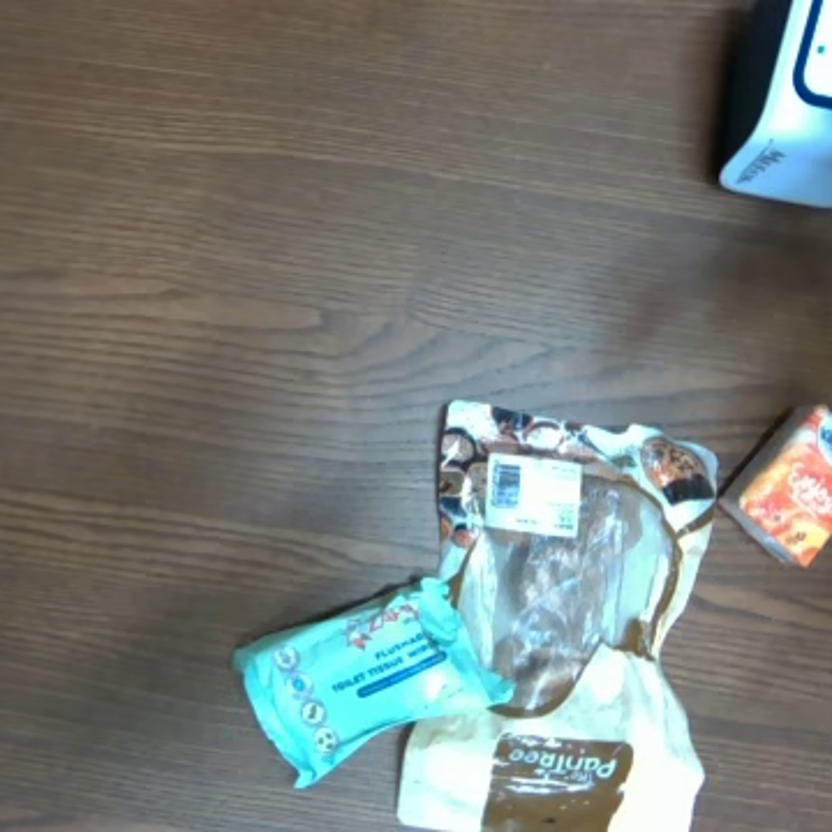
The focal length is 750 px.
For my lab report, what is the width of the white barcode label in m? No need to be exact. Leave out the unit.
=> 0.05
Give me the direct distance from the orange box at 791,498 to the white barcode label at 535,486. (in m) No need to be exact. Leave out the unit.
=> 0.14
